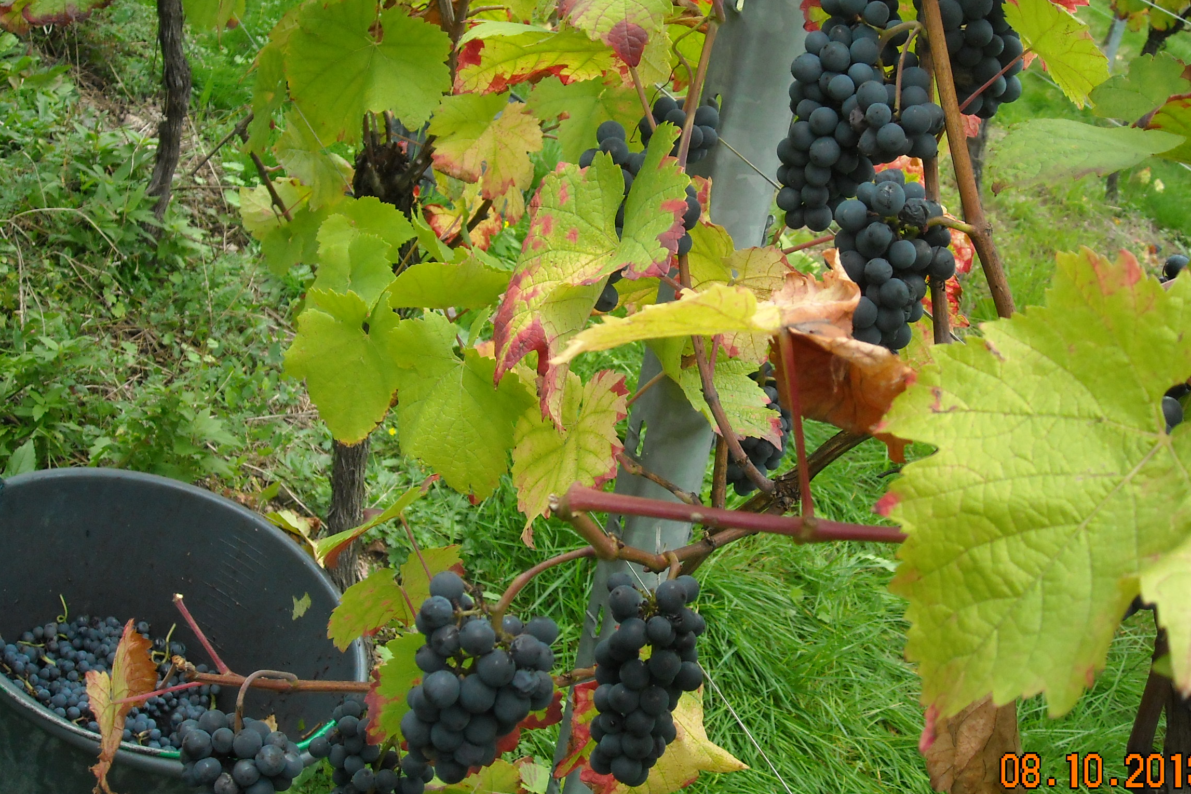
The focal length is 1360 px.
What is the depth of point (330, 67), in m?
0.882
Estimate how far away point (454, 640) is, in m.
0.584
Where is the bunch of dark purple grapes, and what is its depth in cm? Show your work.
Location: (642, 675)
Edges: (620, 780), (666, 581)
Span in the image = sqrt((666 - 620)^2 + (780 - 581)^2) = 204 px
Actual span: about 9.5 cm
Distance from the camera = focal length * actual span / span in the image = 1360 * 9.5 / 204 = 63.3 cm
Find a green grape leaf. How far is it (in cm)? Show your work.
Location: (585, 252)
Edges: (502, 371), (674, 129)
Span in the image = sqrt((674 - 502)^2 + (371 - 129)^2) = 297 px
Actual span: about 13.1 cm
Distance from the camera = focal length * actual span / span in the image = 1360 * 13.1 / 297 = 60.0 cm
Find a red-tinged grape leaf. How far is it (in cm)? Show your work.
Location: (1043, 485)
Edges: (958, 711), (1124, 255)
Span in the image = sqrt((1124 - 958)^2 + (711 - 255)^2) = 485 px
Actual span: about 15.7 cm
Distance from the camera = focal length * actual span / span in the image = 1360 * 15.7 / 485 = 44.0 cm
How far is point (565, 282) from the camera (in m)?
0.596
